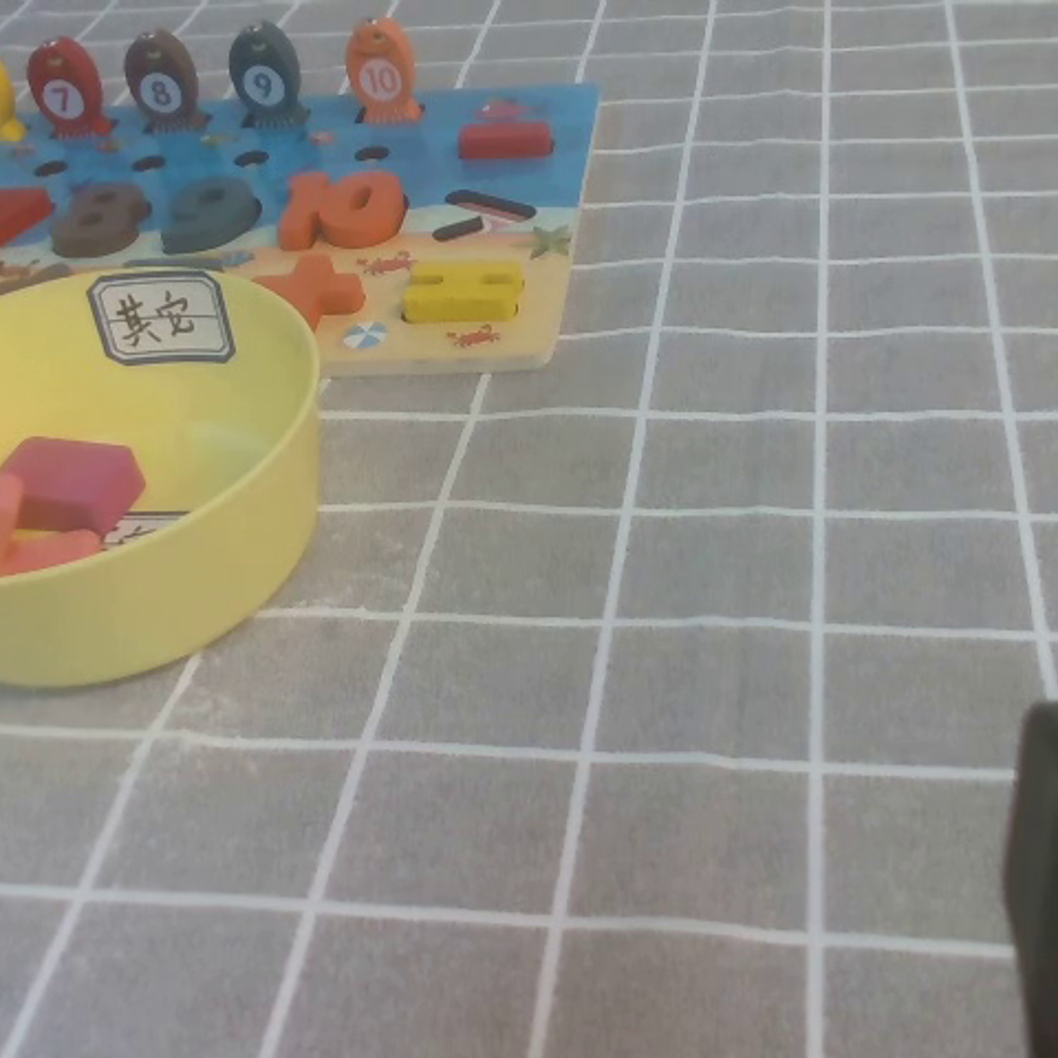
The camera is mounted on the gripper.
<question>Using depth, how far is the yellow bowl at pixel (x=221, y=430) from the yellow block at pixel (x=450, y=292)? A rough figure will do. Say it as you would aloud.</question>
<answer>Eighty-one millimetres</answer>
<question>wondering how long the yellow block at pixel (x=450, y=292) is
A rough figure will do. Say it as you would aloud.</question>
<answer>Thirty-five millimetres</answer>
<question>I want to know how far the yellow block at pixel (x=450, y=292) is from the camera. A rough figure will do. Say it as you would aloud.</question>
<answer>Three hundred ninety-seven millimetres</answer>
